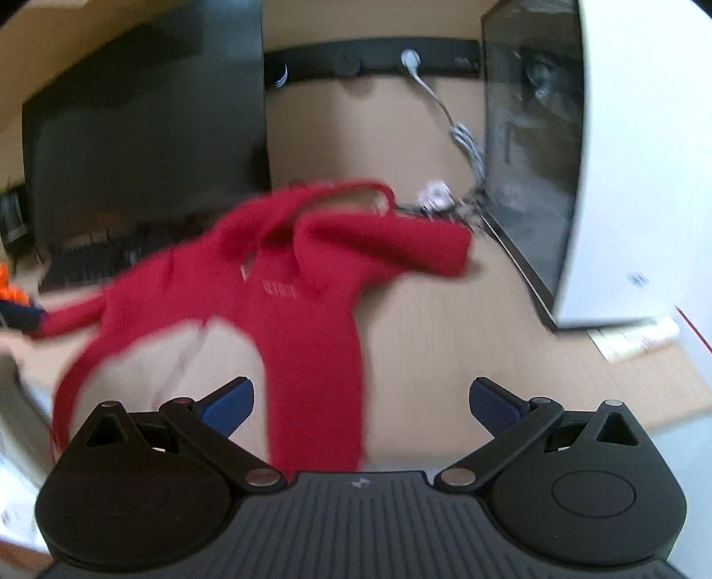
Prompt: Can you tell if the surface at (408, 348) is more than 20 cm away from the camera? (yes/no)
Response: yes

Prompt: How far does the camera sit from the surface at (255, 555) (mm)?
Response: 41 mm

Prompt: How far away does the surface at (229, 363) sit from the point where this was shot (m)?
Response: 0.399 m

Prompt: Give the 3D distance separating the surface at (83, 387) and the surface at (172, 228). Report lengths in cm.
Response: 30.4 cm

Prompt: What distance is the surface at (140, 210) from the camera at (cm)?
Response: 50.5 cm

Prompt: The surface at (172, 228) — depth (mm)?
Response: 524 mm

